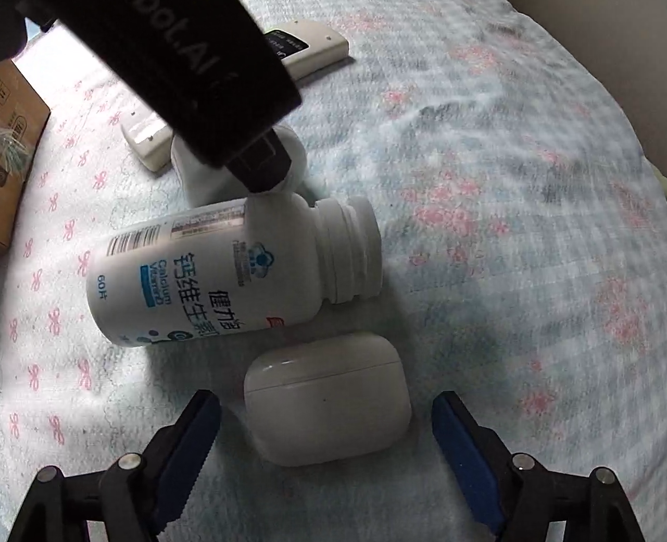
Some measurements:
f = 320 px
camera depth of the remote seen at (307,43) (mm): 158
farthest of the pill bottle seen at (229,273) and the point at (110,169): point at (110,169)
depth to the white earbud case seen at (326,397) (mm): 101
closer one (the point at (462,336), the point at (151,266)): point at (151,266)
the point at (251,307) range from camera (mm): 99
